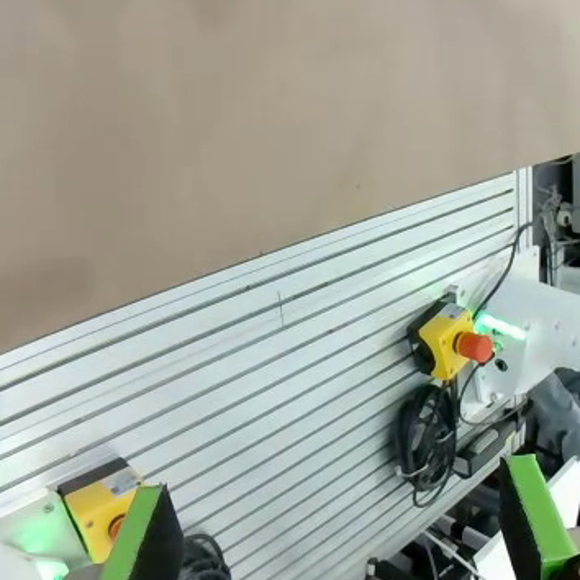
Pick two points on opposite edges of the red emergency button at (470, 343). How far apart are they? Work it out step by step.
Actual size ≈ 5.3 cm
Edge pixels: (456, 338), (492, 353)
Size in the image = √((492 - 456)² + (353 - 338)²) = 39 px
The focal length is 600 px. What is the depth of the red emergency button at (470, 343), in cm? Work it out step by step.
Depth = focal length × actual size / size in the image = 600 × 5.3 / 39 = 81.5 cm
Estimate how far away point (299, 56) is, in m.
0.416
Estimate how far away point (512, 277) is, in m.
0.897
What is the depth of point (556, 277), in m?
2.756
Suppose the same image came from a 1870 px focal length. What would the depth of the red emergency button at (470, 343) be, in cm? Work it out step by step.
Depth = focal length × actual size / size in the image = 1870 × 5.3 / 39 = 254.1 cm
